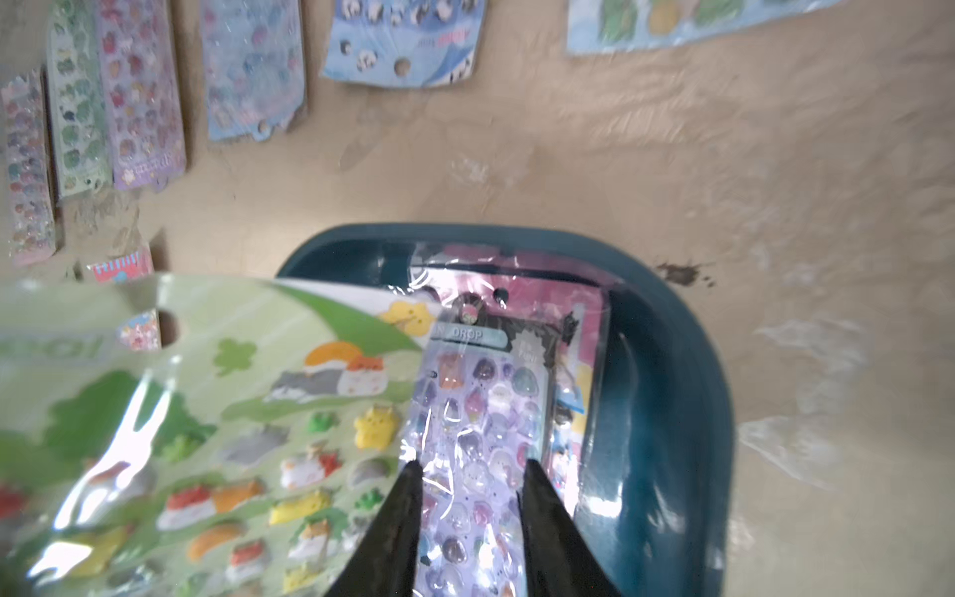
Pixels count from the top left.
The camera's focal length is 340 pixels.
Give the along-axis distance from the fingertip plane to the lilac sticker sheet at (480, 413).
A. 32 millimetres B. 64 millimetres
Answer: B. 64 millimetres
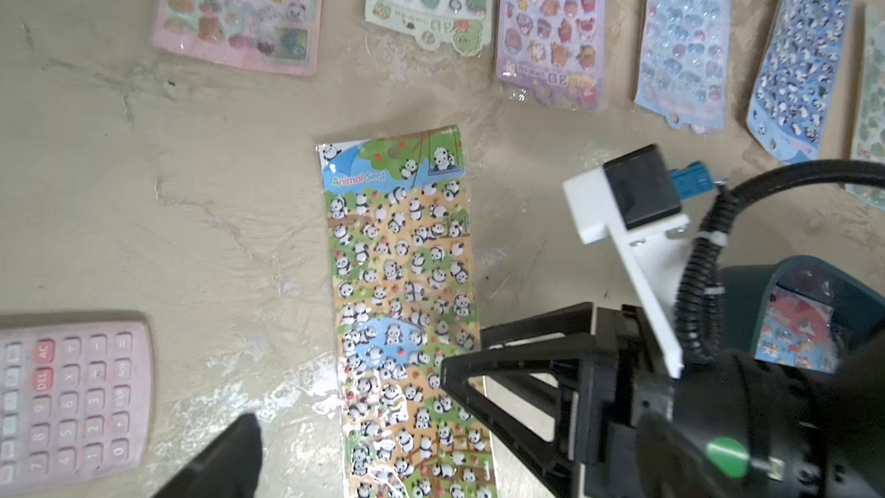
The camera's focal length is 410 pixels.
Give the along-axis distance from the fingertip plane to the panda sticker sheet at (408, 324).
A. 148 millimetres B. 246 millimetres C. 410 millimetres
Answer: A. 148 millimetres
